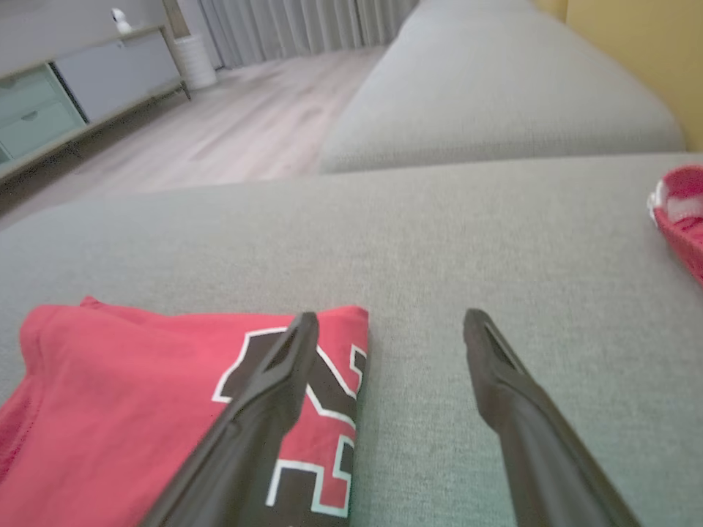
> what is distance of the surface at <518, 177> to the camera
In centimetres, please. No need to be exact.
33 cm
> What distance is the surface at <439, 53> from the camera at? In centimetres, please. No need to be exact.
84 cm
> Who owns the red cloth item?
Can't tell from the photo
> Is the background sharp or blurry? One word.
Blurry
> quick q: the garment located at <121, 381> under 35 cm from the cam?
yes
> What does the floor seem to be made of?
Wood or wood-look planks
